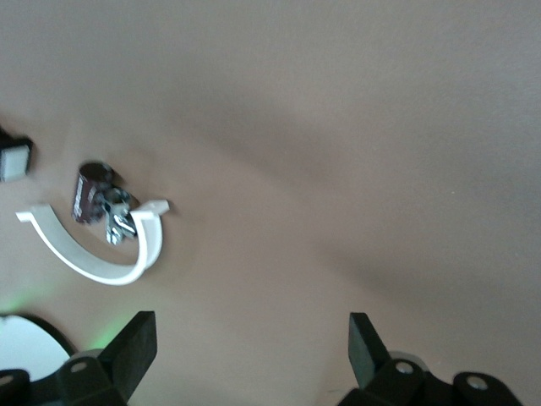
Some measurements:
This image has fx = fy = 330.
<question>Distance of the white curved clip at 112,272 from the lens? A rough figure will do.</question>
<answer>37 centimeters</answer>
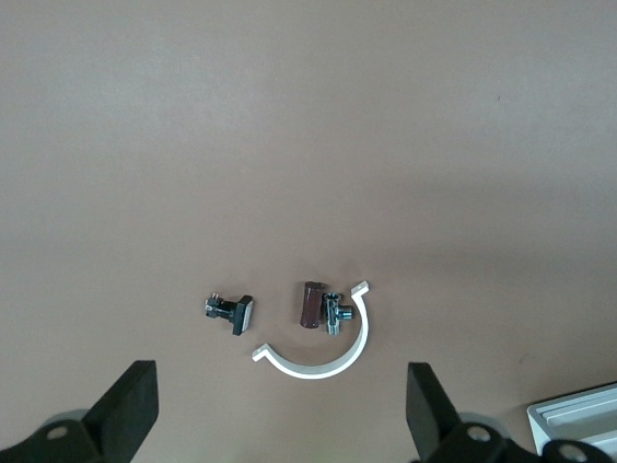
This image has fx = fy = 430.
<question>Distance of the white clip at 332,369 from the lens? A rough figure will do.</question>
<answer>62 centimeters</answer>
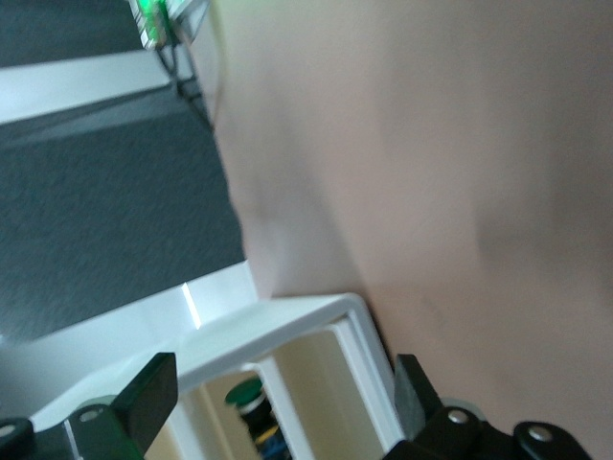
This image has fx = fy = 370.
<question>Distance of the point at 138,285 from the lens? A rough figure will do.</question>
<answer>263 centimeters</answer>
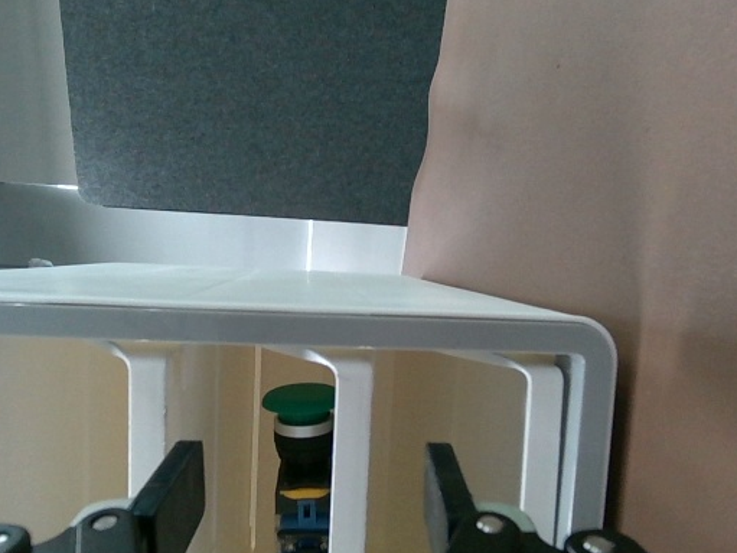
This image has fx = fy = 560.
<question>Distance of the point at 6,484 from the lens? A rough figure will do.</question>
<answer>20 centimeters</answer>
